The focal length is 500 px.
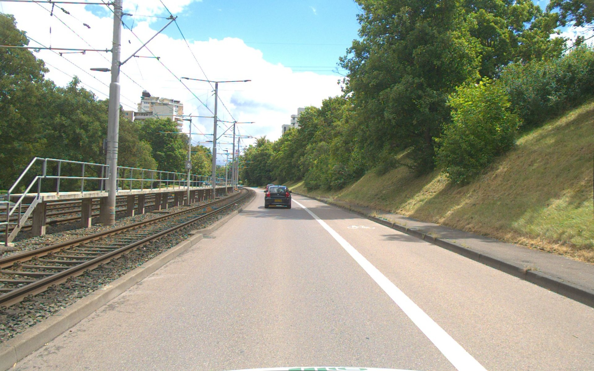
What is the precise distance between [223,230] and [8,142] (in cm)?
3712

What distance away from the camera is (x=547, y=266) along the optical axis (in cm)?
854

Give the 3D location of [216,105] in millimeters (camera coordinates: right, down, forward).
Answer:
(-8120, -7021, 47713)

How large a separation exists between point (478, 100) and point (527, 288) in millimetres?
15245

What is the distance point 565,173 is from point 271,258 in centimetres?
930

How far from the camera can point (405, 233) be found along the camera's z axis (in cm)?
1616

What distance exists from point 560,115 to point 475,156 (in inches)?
321

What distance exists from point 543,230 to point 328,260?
5.32 m

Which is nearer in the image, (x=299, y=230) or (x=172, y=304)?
(x=172, y=304)

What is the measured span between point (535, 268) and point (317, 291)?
3.90 meters

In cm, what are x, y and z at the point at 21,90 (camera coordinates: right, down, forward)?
(-2325, -728, 4140)

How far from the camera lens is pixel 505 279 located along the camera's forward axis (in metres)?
8.29

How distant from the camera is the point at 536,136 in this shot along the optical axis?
22755 mm

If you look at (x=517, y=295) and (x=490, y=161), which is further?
(x=490, y=161)

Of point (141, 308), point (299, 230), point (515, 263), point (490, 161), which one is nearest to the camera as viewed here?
point (141, 308)

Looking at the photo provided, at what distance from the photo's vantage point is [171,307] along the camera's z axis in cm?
615

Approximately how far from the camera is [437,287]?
24.7 feet

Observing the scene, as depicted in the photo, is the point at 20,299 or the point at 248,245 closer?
the point at 20,299

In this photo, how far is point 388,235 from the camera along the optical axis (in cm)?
1572

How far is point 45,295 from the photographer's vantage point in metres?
6.94

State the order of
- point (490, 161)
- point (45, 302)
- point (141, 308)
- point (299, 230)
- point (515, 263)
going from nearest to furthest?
point (141, 308) < point (45, 302) < point (515, 263) < point (299, 230) < point (490, 161)

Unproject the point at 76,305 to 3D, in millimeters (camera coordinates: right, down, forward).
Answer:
(-2746, 1425, 6081)

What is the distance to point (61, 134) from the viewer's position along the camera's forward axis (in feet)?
142
